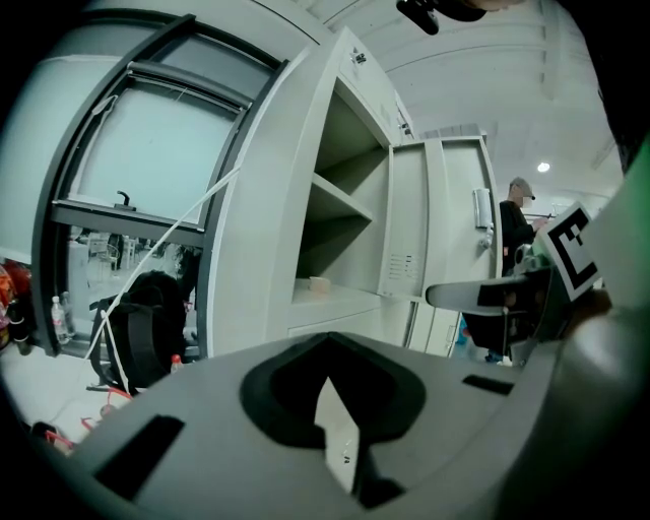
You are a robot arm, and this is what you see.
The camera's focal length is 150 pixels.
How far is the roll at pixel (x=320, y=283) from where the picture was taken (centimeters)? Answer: 29.7 cm.
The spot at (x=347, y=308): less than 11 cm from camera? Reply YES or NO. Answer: NO.
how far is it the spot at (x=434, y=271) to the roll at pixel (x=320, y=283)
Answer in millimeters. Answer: 238 mm.
